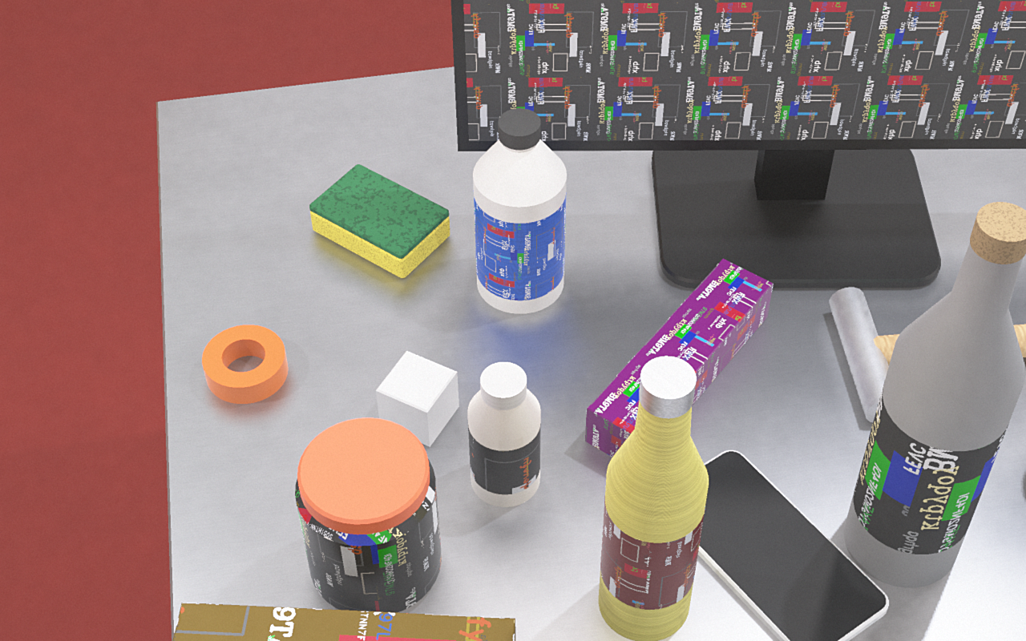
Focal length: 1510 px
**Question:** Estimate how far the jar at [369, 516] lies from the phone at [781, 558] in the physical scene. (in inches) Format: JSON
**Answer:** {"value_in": 11.2}

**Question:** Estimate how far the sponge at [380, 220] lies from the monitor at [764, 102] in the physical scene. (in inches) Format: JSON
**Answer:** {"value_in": 12.2}

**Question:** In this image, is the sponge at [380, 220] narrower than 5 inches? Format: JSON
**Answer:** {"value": true}

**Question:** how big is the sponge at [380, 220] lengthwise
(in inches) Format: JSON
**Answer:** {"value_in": 4.0}

